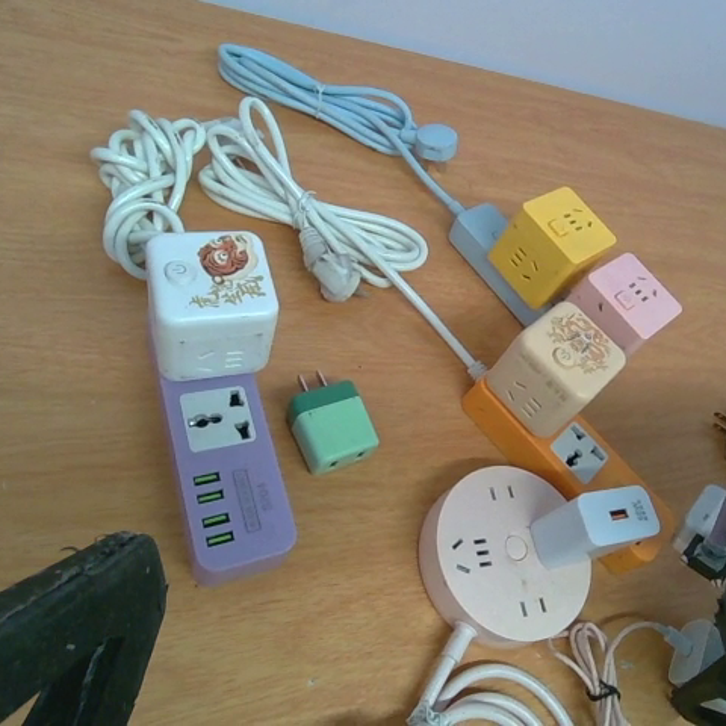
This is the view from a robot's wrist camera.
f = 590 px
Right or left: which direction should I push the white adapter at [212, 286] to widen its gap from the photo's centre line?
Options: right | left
left
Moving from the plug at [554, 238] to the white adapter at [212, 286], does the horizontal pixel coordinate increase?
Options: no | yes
no
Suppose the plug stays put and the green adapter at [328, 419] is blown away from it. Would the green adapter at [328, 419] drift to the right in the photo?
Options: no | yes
no
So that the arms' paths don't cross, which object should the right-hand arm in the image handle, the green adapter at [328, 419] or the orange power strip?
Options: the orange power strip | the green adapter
the orange power strip
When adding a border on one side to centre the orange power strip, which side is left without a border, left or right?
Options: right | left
left
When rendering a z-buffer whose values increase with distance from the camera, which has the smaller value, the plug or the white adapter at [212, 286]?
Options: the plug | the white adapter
the white adapter
